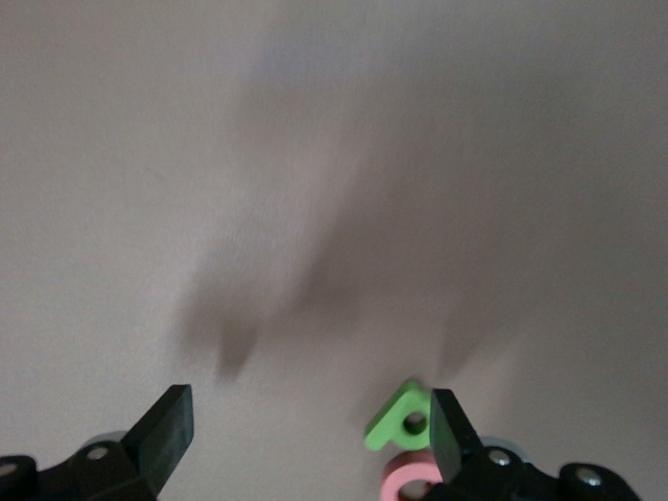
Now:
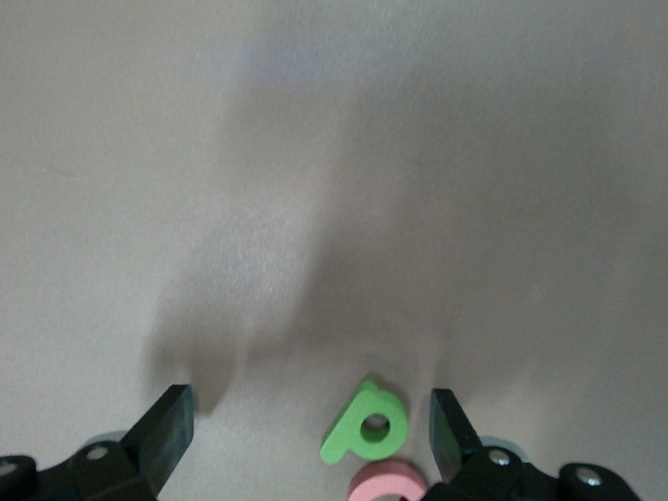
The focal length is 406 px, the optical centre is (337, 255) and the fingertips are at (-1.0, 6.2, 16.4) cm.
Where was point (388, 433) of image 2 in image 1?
[425, 429]
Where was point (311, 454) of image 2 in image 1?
[355, 440]
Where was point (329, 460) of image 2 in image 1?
[372, 448]
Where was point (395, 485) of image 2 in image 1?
[426, 473]
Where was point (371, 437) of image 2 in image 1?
[409, 431]
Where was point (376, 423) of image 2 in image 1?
[414, 419]
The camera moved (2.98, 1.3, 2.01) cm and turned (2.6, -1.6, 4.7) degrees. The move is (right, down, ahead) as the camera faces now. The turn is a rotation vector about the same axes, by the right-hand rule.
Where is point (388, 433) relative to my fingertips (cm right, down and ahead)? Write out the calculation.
Match in image 1: (425, 429)
Lens distortion: small
Without the rotation = (425, 429) rotated by (-2.6, 1.6, -4.7) degrees = (454, 444)
Parallax in x = 454 − 388 = 66 px
Pixels from centre = 454 − 337 = 117 px
Depth = (focal length × move right − pixels from centre × move ahead) ÷ parallax = (406 × 2.98 − 117 × 2.01) ÷ 66 = (1209.88 − 235.17) ÷ 66 = 974.71 ÷ 66 = 14.8 cm
Right of the camera = (x − centre x) × depth ÷ focal length = (388 − 337) × 14.8 ÷ 406 = 1.9 cm
Down from the camera = (y − centre y) × depth ÷ focal length = (433 − 255) × 14.8 ÷ 406 = 6.5 cm
From the fingertips = (right, down, depth) − fingertips = (1.9, 6.5, 14.8) − (-1.0, 6.2, 16.4) = (2.9, 0.3, -1.6) cm
If I closed now, would that point be between the fingertips? maybe
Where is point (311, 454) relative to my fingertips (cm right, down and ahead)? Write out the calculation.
Match in image 1: (355, 440)
Lens distortion: small
Without the rotation = (355, 440) rotated by (-2.6, 1.6, -4.7) degrees = (383, 461)
Parallax in x = 383 − 311 = 72 px
Pixels from centre = 383 − 337 = 46 px
Depth = (focal length × move right − pixels from centre × move ahead) ÷ parallax = (406 × 2.98 − 46 × 2.01) ÷ 72 = (1209.88 − 92.46) ÷ 72 = 1117.42 ÷ 72 = 15.5 cm
Right of the camera = (x − centre x) × depth ÷ focal length = (311 − 337) × 15.5 ÷ 406 = -1.0 cm
Down from the camera = (y − centre y) × depth ÷ focal length = (454 − 255) × 15.5 ÷ 406 = 7.6 cm
From the fingertips = (right, down, depth) − fingertips = (-1.0, 7.6, 15.5) − (-1.0, 6.2, 16.4) = (0.0, 1.4, -0.9) cm
If I closed now, would that point be between the fingertips? maybe
